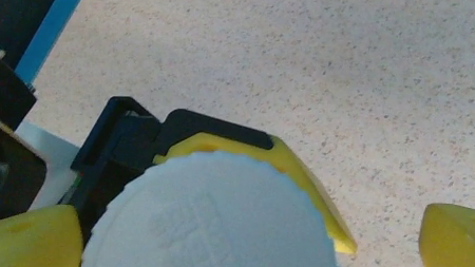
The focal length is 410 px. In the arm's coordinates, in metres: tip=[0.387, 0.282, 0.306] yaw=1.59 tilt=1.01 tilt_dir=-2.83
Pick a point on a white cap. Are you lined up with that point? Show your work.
White cap: at (212, 237)
Going straight down, the gripper lands at: (249, 226)
Offset right in the image ≈ 0.002 m
Offset up in the image ≈ -0.005 m
Image right, in the arm's axes = (cos(yaw), sin(yaw)) = (cos(1.59), sin(1.59)) = (-0.019, 1.000)
Image up, in the arm's axes = (-sin(yaw), cos(yaw)) = (-1.000, -0.019)
Move = offset right × image right + offset up × image up = 0.002 × (-0.019, 1.000) + (-0.005) × (-1.000, -0.019) = (0.005, 0.002) m
New position = tip + move = (0.387, 0.282) + (0.005, 0.002) = (0.392, 0.284) m
Distance to move = √(0.005² + 0.002²) = 0.005 m
Lined up (within 0.02 m)? 0.005 < 0.02, so yes
